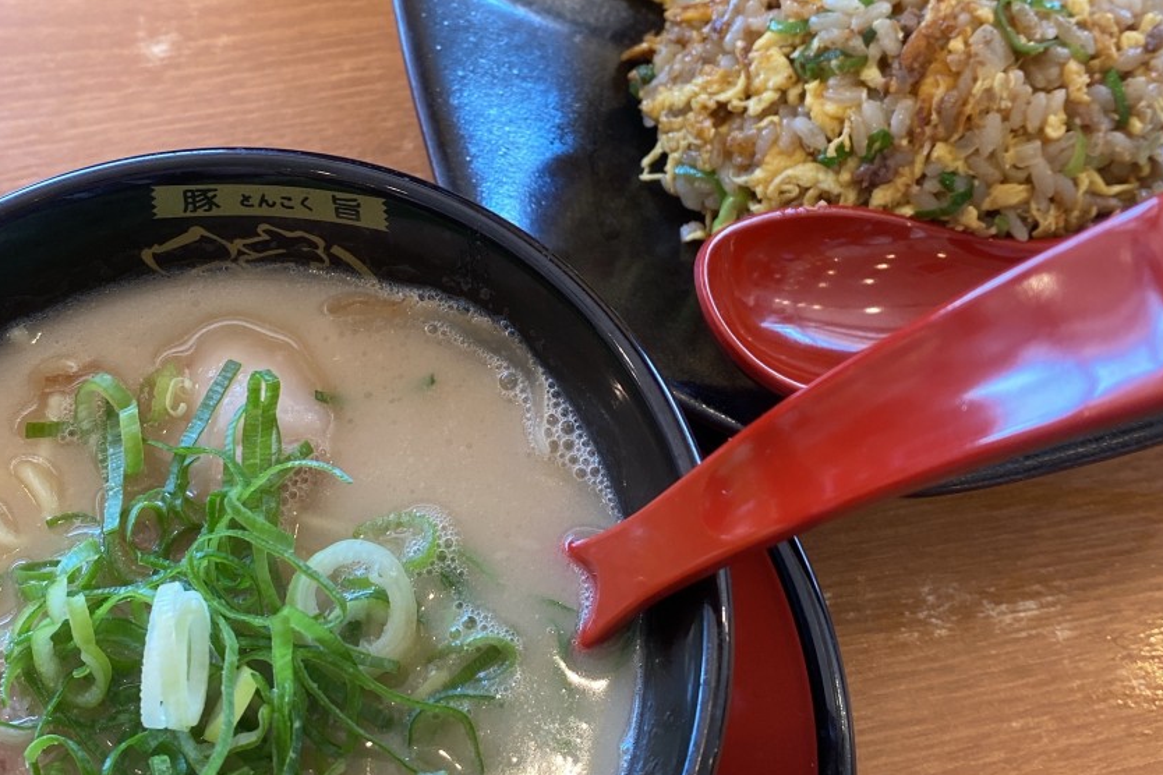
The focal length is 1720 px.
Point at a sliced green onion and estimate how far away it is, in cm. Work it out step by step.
Position in the image: (176, 658)
Endpoints: (170, 729), (181, 583)
Size in pixels = √((181 - 170)² + (729 - 583)²) = 146 px
Physical size ≈ 2.6 cm
Distance from the camera = focal length · physical size / size in pixels = 1720 · 2.6 / 146 = 30.6 cm
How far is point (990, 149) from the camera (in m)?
0.425
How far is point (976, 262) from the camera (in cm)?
42.4
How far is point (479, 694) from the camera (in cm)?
32.8
